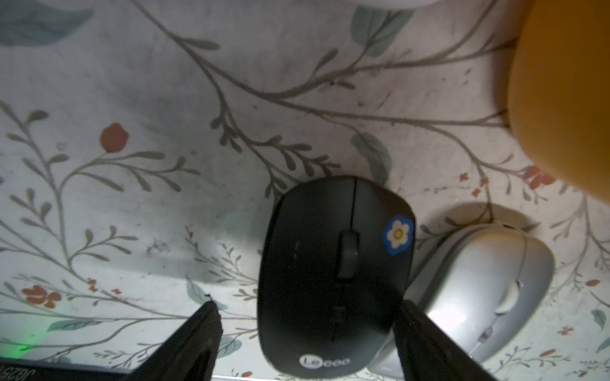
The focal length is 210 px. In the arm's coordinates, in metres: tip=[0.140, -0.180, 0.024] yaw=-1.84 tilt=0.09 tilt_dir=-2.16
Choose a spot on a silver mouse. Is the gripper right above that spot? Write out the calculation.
Silver mouse: at (479, 287)
Where the gripper would land: (304, 311)
Offset right in the image ≈ 0.069 m
Offset up in the image ≈ 0.018 m
Image right, in the arm's axes = (cos(yaw), sin(yaw)) = (cos(-1.84), sin(-1.84)) = (-0.266, -0.964)
Image up, in the arm's axes = (-sin(yaw), cos(yaw)) = (0.964, -0.266)
Move = offset right × image right + offset up × image up = 0.069 × (-0.266, -0.964) + 0.018 × (0.964, -0.266) = (-0.001, -0.071) m
New position = tip + move = (0.140, -0.180) + (-0.001, -0.071) = (0.139, -0.251) m
Distance to move = √((-0.001)² + (-0.071)²) = 0.071 m
Lined up (within 0.02 m)? 0.071 ≥ 0.02, so no
